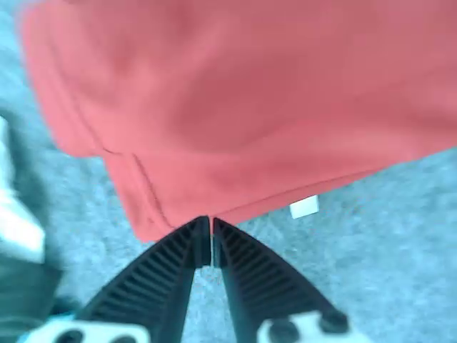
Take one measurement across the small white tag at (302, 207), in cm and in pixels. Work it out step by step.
Physical size ≈ 1.6 cm
Edge pixels: (291, 212), (318, 202)
Size in the image = √((318 - 291)² + (212 - 202)²) = 29 px
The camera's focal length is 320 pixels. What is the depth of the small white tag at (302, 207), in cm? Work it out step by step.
Depth = focal length · physical size / size in the image = 320 · 1.6 / 29 = 17.7 cm
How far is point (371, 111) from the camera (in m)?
0.171
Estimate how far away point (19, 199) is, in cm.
18.2
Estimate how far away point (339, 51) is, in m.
0.164
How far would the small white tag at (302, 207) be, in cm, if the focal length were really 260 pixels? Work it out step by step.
Depth = focal length · physical size / size in the image = 260 · 1.6 / 29 = 14.3 cm
